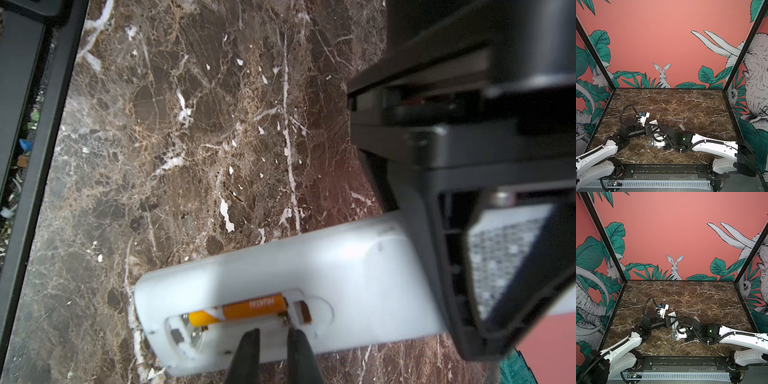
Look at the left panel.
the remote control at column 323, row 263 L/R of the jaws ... Right.
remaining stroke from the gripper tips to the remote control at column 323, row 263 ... 11 mm.
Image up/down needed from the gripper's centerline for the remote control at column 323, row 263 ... Up.
